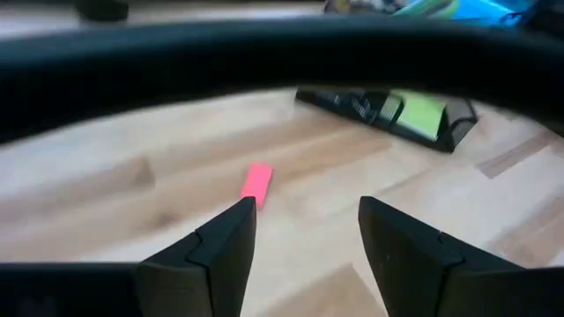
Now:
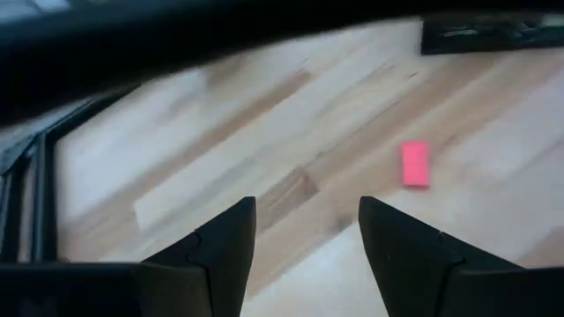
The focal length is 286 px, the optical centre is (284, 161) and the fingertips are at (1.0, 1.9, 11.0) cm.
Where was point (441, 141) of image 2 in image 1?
[284, 173]
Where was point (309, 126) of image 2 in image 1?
[171, 122]
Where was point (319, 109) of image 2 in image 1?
[186, 114]
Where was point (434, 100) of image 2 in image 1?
[291, 139]
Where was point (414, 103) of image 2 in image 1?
[275, 135]
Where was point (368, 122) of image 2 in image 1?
[227, 138]
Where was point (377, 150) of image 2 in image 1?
[226, 164]
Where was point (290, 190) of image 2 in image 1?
[123, 177]
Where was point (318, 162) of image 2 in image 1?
[165, 157]
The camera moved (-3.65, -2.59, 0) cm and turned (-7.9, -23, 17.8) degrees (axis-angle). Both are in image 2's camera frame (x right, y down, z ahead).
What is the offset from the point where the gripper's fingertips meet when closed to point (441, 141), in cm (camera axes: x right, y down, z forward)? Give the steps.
Same point in image 1: (284, 173)
Lens distortion: small
Without the rotation = (284, 173) rotated by (7.9, 23, -17.8) degrees = (401, 113)
Shift in x = 401 - 441 = -40 px
Pixels from centre = 401 - 284 = 117 px
Depth = (focal length * move right - pixels from centre * move ahead) / shift = (286 * (-3.65) - 117 * 0) / (-40) = (-1043.9 - 0) / (-40) = -1043.9 / (-40) = 26.1 cm
Right of the camera ≈ 14.6 cm
Down from the camera ≈ -1.8 cm
From the fingertips = (right, down, depth) - fingertips = (14.6, -1.8, 26.1) - (1.0, 1.9, 11.0) = (13.6, -3.7, 15.1) cm
Between the fingers? no
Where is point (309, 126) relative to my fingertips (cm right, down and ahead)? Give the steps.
Same point in image 1: (171, 122)
Lens distortion: small
Without the rotation = (171, 122) rotated by (7.9, 23, -17.8) degrees = (277, 103)
Shift in x = 277 - 309 = -32 px
Pixels from centre = 277 - 284 = -7 px
Depth = (focal length * move right - pixels from centre * move ahead) / shift = (286 * (-3.65) - (-7) * 0) / (-32) = (-1043.9 - 0) / (-32) = -1043.9 / (-32) = 32.6 cm
Right of the camera = (x - centre x) * depth / focal length = (309 - 284) * 32.6 / 286 = 2.8 cm
Down from the camera = (y - centre y) * depth / focal length = (126 - 161) * 32.6 / 286 = -4.0 cm
From the fingertips = (right, down, depth) - fingertips = (2.8, -4.0, 32.6) - (1.0, 1.9, 11.0) = (1.8, -5.9, 21.6) cm
Between the fingers? no
